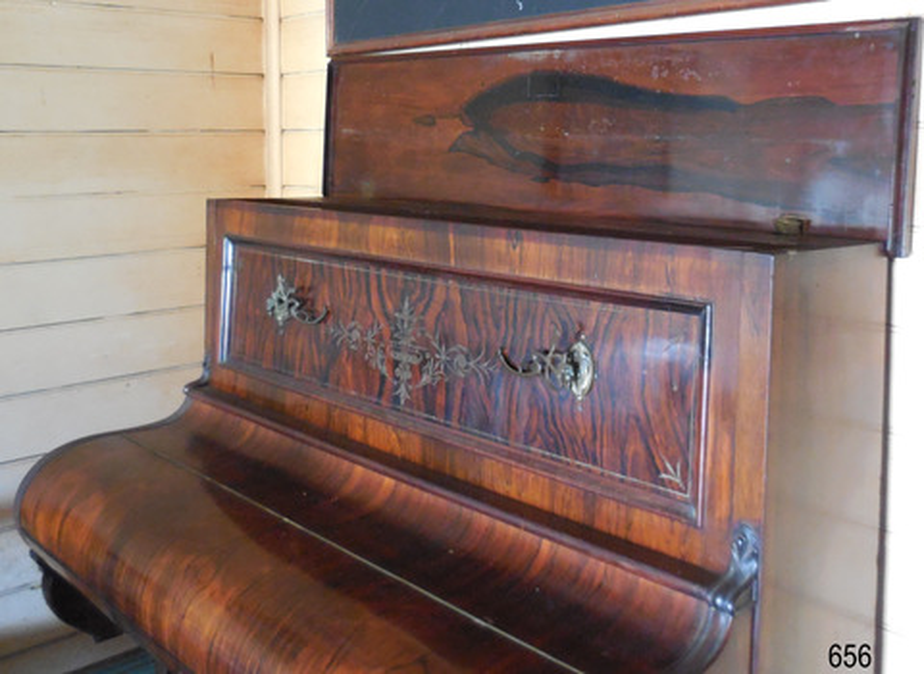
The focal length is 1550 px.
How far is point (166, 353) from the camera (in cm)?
477.9
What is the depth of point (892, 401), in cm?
312.4
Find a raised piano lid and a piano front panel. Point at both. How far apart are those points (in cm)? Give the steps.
Raised piano lid: at (643, 131), depth: about 333.6 cm
Piano front panel: at (478, 345), depth: about 304.0 cm
Gap across the image: about 58.4 cm
Depth gap = 333.6 - 304.0 = 29.6 cm
Distance = sqrt(gap across the image^2 + depth gap^2) = sqrt(58.4^2 + 29.6^2) = 65.5 cm
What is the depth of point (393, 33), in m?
4.101
